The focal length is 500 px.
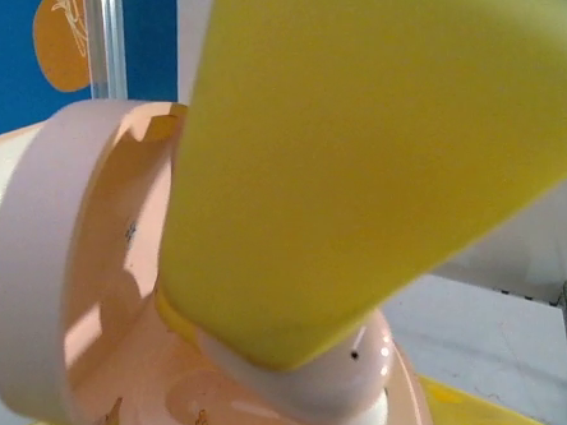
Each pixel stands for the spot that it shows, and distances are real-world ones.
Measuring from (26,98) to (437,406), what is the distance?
745 mm

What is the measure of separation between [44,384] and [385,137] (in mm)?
40

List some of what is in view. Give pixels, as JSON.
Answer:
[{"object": "pink case", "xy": [183, 424]}, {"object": "pink earbud", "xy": [356, 379]}]

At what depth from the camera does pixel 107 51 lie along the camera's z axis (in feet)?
2.573

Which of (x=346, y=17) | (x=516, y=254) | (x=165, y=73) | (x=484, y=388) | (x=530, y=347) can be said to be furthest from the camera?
(x=165, y=73)

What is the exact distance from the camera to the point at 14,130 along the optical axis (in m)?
0.679

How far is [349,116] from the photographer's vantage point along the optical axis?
3.6 centimetres

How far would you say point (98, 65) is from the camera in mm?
792

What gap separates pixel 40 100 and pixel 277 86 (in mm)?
775

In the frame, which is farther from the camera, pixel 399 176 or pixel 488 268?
pixel 488 268

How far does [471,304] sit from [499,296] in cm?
4.7

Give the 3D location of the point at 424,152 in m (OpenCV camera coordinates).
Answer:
(0.010, -0.004, 0.036)

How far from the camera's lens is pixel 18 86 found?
671 mm

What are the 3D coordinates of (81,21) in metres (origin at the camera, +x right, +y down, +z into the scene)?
(-0.306, -0.290, 0.751)

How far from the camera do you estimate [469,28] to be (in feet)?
0.104

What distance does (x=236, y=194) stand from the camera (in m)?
0.041

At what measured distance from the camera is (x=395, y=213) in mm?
39

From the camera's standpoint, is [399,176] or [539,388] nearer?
[399,176]
